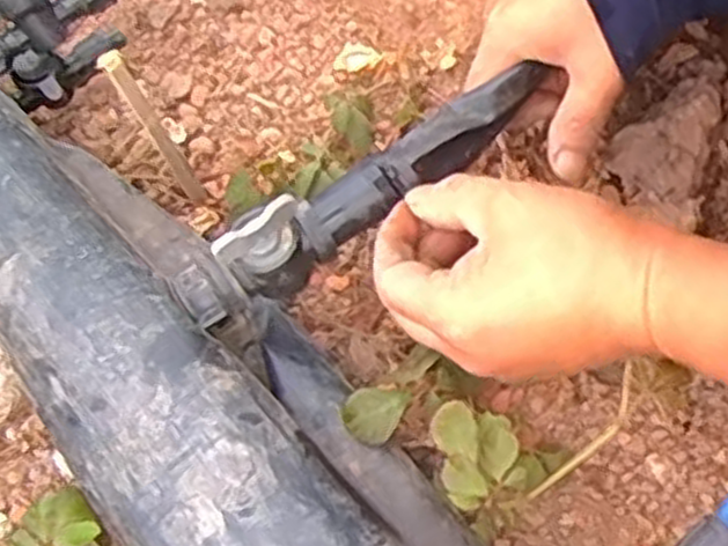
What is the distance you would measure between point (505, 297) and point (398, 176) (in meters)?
0.096

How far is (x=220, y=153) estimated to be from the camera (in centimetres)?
54.0

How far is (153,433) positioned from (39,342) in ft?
0.223

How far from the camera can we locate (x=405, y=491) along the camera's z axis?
40.2 centimetres

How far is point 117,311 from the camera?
38.1cm

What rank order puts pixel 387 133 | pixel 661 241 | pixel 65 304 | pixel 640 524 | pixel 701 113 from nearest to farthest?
pixel 661 241, pixel 65 304, pixel 640 524, pixel 701 113, pixel 387 133

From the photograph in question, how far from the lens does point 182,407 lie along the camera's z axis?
358 mm

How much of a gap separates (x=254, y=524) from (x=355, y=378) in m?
0.150

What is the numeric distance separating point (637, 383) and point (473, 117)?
0.155 meters

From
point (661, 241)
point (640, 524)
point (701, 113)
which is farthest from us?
point (701, 113)

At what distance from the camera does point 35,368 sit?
0.382m

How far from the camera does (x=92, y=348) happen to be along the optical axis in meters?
0.371

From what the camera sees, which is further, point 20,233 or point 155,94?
point 155,94

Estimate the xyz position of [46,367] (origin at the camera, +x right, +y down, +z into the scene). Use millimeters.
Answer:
(-133, 39, 378)

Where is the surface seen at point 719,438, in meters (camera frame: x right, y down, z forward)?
(0.165, 0.077, 0.427)

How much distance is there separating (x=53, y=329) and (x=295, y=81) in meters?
0.238

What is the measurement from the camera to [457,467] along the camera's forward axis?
34.5 cm

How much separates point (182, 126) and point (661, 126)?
27.4 cm

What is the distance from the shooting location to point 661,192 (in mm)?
467

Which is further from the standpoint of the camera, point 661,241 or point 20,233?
point 20,233

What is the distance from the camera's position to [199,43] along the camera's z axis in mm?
597

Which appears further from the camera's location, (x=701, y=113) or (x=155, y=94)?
(x=155, y=94)

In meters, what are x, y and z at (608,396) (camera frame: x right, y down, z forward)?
(0.118, 0.060, 0.443)
